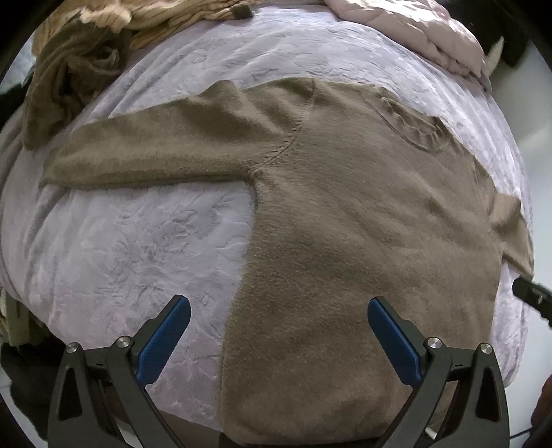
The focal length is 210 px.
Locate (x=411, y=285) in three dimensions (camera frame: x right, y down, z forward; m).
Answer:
(0.146, 0.055, 0.195)

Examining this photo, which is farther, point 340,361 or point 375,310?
point 340,361

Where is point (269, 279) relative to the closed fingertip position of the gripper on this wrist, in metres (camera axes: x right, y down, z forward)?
(-0.006, 0.003, 0.047)

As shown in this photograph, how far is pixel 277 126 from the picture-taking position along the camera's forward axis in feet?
0.72

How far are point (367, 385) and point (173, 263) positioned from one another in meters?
0.23

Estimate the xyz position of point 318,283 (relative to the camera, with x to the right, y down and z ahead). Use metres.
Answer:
(0.037, 0.044, 0.184)

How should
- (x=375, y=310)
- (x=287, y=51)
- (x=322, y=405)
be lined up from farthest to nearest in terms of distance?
(x=287, y=51) > (x=322, y=405) > (x=375, y=310)

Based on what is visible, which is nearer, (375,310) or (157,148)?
(375,310)

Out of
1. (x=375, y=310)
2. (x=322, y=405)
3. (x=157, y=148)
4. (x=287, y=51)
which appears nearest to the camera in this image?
(x=375, y=310)

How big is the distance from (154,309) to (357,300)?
7.76 inches

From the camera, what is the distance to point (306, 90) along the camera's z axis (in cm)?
23.7

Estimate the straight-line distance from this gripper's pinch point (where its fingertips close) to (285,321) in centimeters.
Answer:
6.0

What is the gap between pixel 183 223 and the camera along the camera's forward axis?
0.20 metres

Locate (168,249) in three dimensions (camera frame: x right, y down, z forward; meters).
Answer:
(-0.106, 0.015, 0.189)

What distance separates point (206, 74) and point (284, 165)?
0.21 meters

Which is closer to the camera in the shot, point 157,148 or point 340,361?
point 340,361

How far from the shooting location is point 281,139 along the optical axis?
0.22 metres

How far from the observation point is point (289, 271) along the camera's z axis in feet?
0.60

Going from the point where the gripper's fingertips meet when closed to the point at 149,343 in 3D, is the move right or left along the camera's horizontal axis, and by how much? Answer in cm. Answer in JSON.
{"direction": "left", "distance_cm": 5.1}

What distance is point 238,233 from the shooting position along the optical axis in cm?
19.7

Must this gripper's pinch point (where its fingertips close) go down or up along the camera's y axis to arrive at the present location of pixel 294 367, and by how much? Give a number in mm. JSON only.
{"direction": "down", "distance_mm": 88}

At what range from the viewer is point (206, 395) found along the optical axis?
16.0 cm

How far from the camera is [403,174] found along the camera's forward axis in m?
0.23

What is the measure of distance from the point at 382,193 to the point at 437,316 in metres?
0.17

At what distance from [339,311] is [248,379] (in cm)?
10.7

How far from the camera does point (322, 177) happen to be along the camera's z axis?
0.21m

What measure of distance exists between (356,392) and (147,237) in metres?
0.27
